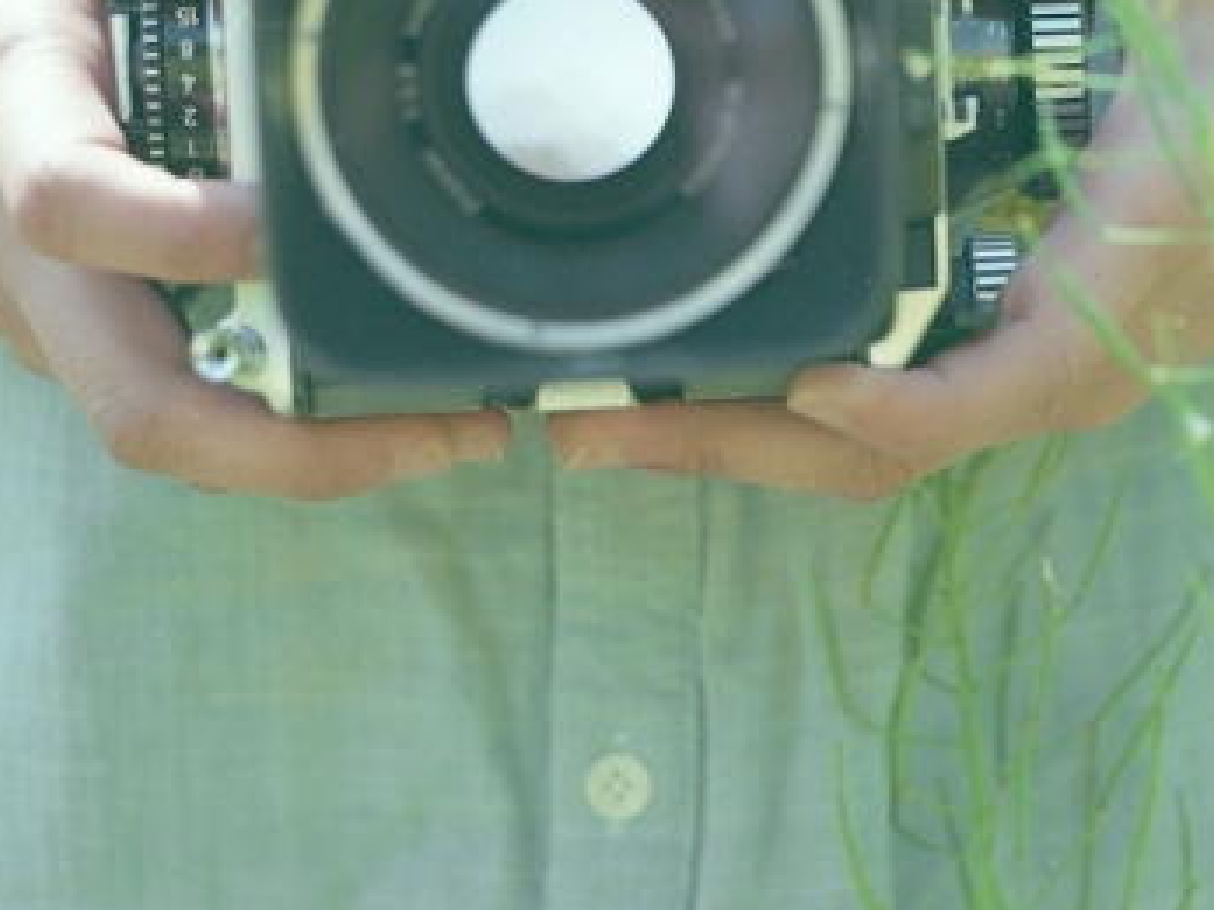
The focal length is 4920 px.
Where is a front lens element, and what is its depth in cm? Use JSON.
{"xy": [572, 78], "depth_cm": 76.0}
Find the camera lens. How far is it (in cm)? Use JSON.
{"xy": [572, 68], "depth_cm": 76.0}
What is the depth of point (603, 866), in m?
0.847
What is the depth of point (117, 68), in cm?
79.5
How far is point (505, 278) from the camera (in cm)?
76.0
